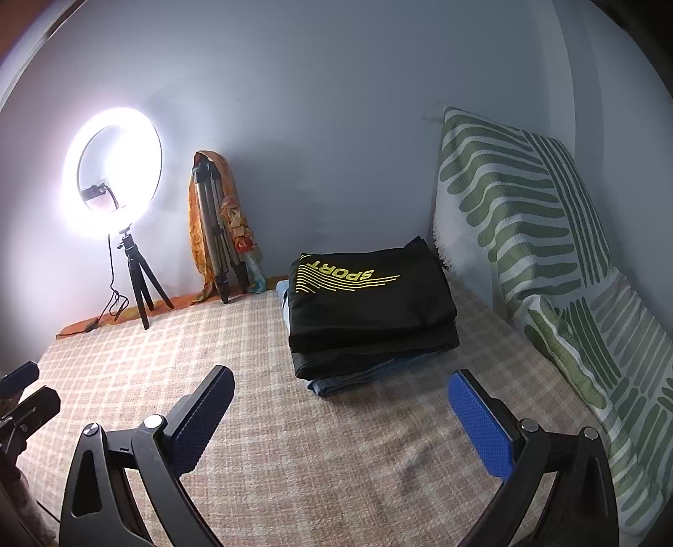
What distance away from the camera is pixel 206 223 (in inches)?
17.47

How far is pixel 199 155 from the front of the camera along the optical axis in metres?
0.38

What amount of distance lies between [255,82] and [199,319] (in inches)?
19.86

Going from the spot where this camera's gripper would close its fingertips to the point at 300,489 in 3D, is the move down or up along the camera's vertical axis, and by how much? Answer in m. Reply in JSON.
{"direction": "down", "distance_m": 0.174}

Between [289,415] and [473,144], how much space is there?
0.65 metres

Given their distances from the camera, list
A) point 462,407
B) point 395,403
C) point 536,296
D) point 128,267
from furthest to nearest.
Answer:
point 128,267
point 536,296
point 395,403
point 462,407

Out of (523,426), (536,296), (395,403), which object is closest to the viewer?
(523,426)

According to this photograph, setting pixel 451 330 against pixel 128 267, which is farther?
pixel 128 267

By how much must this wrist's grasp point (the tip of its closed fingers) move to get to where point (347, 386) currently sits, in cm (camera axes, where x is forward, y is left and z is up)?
(21.1, -1.1, -9.1)

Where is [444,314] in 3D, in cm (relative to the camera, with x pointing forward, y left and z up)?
(33.0, -14.3, -3.0)

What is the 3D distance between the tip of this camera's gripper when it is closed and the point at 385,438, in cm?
20.2

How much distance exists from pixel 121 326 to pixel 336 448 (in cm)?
57.6

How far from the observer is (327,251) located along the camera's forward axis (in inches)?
24.85

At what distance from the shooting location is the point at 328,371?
315mm

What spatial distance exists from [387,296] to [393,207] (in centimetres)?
34.3

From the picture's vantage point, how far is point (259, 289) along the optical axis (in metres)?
0.56

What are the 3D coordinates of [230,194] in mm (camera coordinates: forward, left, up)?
(449, 208, 190)

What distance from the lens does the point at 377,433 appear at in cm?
27.6

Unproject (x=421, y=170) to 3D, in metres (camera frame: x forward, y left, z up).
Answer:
(0.580, -0.210, 0.307)

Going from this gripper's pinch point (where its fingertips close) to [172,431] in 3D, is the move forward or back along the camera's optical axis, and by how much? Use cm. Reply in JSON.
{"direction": "back", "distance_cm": 7.1}

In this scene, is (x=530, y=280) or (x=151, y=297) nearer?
(x=530, y=280)

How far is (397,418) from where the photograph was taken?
11.49 inches

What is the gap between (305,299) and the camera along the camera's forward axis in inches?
15.55

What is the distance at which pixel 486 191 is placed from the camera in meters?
0.47

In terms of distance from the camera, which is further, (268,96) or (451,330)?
(268,96)

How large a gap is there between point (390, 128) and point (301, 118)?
0.680 ft

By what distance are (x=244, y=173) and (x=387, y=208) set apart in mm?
347
